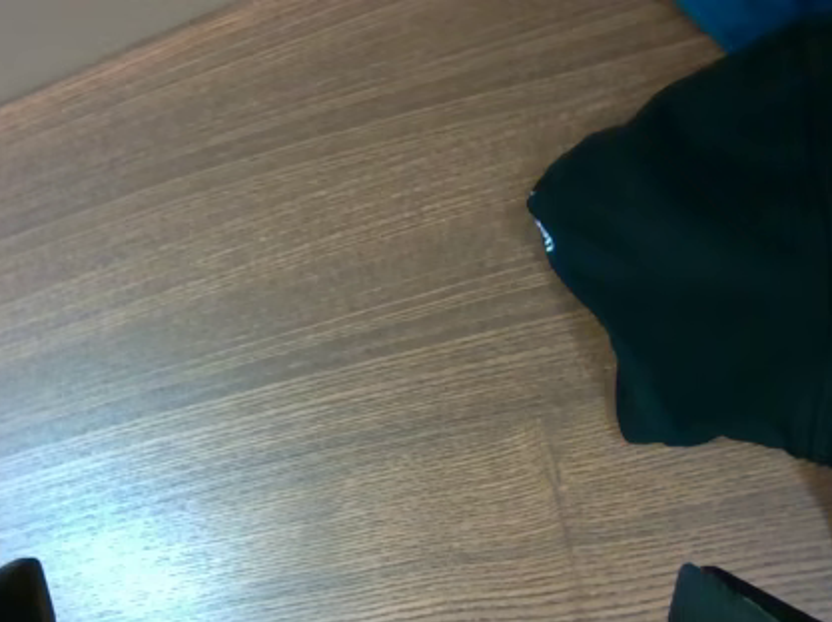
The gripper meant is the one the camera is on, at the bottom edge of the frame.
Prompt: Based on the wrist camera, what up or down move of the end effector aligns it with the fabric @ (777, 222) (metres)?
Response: up by 0.013 meters

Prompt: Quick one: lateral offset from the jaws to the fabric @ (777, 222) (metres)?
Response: right by 0.160 meters

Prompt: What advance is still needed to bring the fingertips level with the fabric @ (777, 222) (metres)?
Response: 0.187 meters

